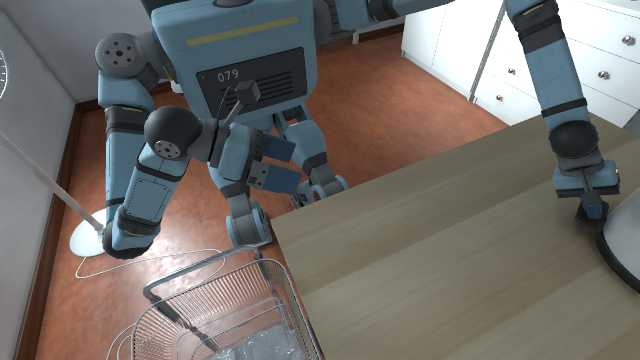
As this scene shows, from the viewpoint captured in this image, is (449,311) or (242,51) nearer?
(449,311)

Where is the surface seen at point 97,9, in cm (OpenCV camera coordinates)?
(-160.1, -122.7, 208.6)

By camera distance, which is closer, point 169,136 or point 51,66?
point 169,136

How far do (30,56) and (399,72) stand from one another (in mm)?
2820

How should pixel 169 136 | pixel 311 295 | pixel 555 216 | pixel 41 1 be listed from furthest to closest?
pixel 41 1 > pixel 555 216 > pixel 311 295 > pixel 169 136

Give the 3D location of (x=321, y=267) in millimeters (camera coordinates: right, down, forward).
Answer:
(3, 190, 629)

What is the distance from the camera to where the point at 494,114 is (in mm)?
2140

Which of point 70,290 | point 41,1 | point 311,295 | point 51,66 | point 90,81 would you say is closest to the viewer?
point 311,295

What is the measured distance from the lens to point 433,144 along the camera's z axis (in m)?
1.969

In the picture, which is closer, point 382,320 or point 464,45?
point 382,320

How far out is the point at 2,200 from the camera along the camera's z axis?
1.359 m

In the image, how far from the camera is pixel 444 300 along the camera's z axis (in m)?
0.568

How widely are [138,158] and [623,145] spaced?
3.950 feet

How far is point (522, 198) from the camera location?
2.370 ft

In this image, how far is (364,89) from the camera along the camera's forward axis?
2486 millimetres

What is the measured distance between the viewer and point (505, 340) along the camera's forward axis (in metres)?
0.516

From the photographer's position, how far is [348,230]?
2.256 ft

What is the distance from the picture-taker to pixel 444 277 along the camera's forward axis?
59.9cm

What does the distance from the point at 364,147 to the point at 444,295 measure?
1.483 metres

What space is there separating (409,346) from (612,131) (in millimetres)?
914

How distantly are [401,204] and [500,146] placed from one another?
383mm

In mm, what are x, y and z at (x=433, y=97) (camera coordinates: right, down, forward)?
(919, -668, 2348)

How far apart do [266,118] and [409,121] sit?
53.52 inches
